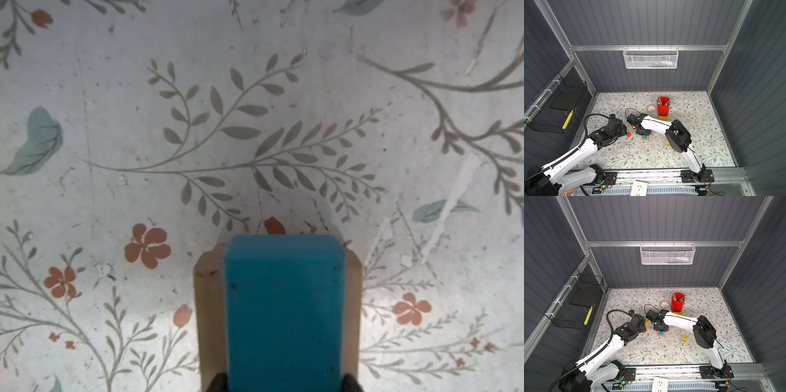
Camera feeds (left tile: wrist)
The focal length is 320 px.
Q: in the gripper's own frame, how should the end effector translate to align with the teal bar near (284, 350)? A rough figure will do. Use a full sentence.
Move 0 inches right and 1 inch up to align with the teal bar near (284, 350).

